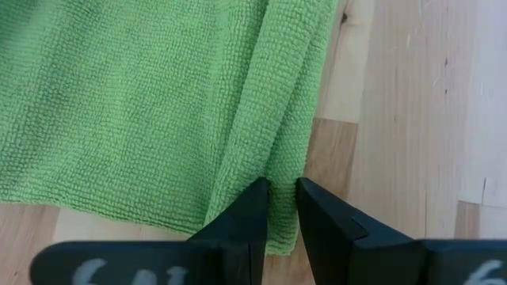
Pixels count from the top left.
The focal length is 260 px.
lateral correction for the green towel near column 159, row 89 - left: 5.6 cm
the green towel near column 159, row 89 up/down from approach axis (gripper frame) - up: 3.8 cm
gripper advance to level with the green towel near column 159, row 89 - 2.7 cm
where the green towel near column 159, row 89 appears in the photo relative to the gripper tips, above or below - above
